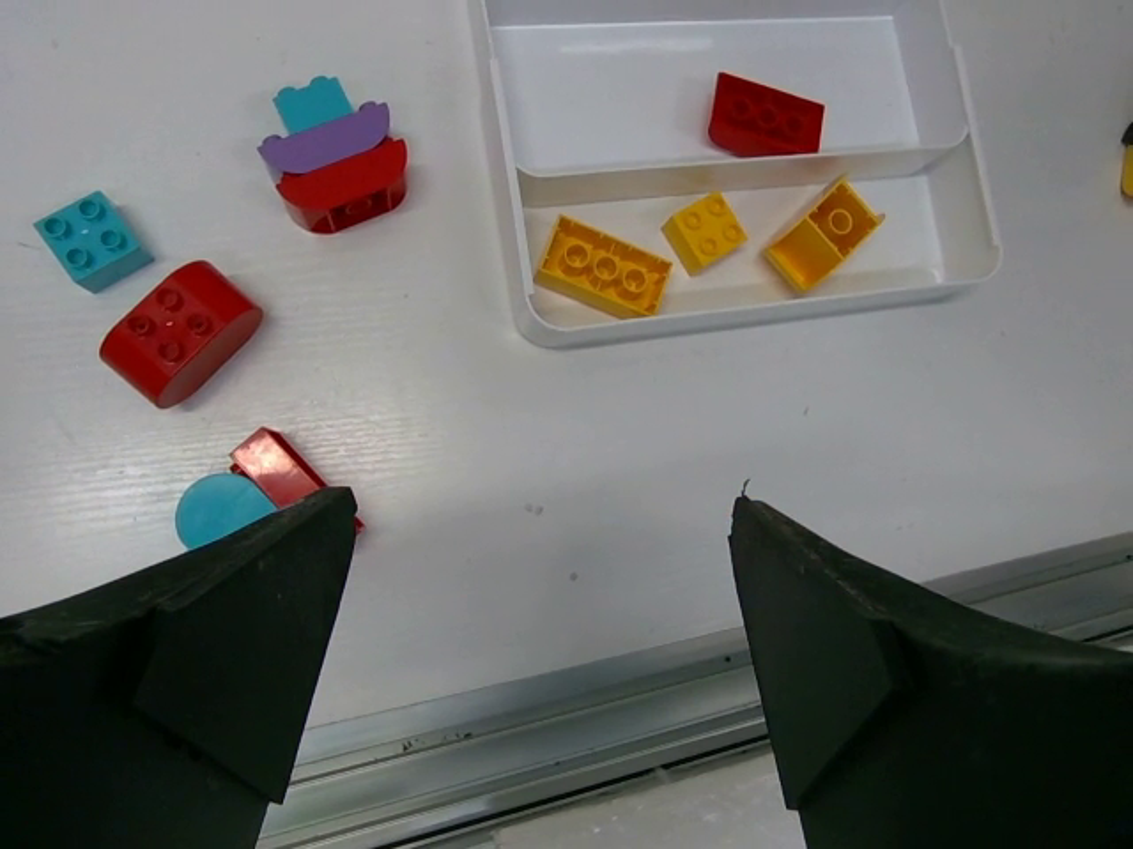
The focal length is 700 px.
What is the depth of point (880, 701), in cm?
7.8
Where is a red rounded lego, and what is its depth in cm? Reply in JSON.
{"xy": [186, 328], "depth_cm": 29.2}
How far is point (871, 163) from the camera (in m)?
0.384
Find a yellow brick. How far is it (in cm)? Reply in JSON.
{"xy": [701, 230], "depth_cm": 36.5}
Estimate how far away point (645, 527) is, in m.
0.369
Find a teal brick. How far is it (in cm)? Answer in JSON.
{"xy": [89, 237], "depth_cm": 30.5}
